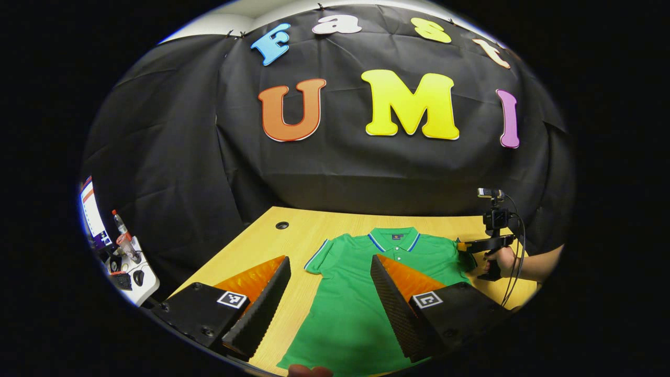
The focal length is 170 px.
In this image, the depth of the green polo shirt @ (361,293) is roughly 28.8 centimetres.
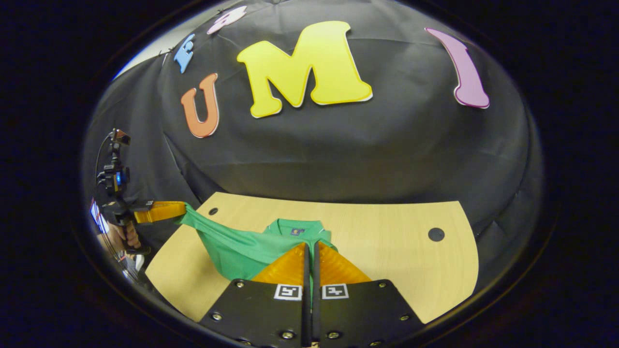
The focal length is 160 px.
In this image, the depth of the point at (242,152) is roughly 50.6 centimetres.
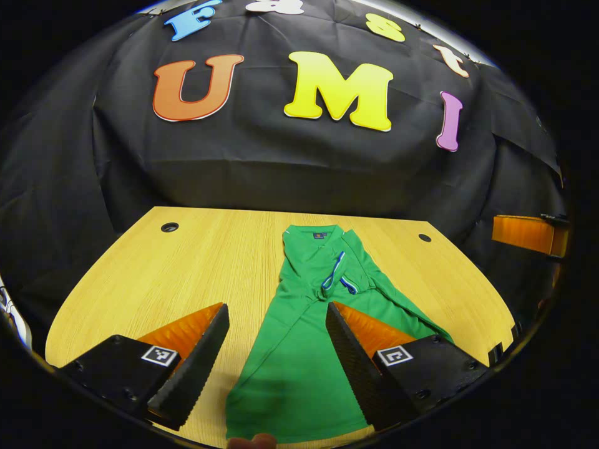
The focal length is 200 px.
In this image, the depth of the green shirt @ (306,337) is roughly 24.0 centimetres.
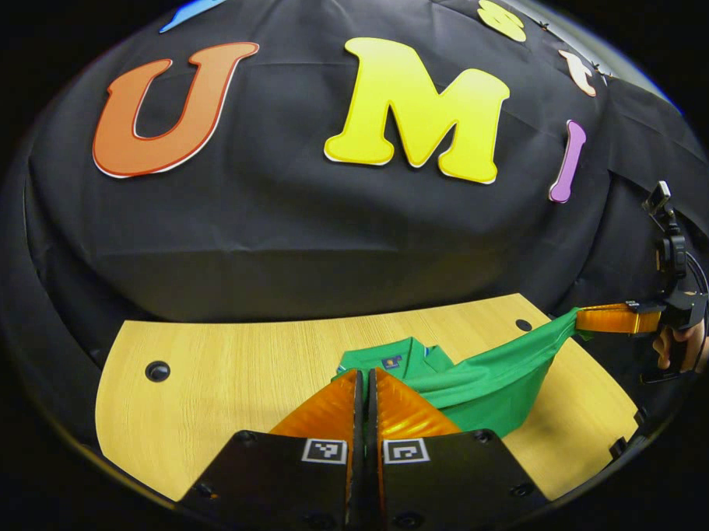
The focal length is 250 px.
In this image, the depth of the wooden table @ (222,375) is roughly 33.1 centimetres.
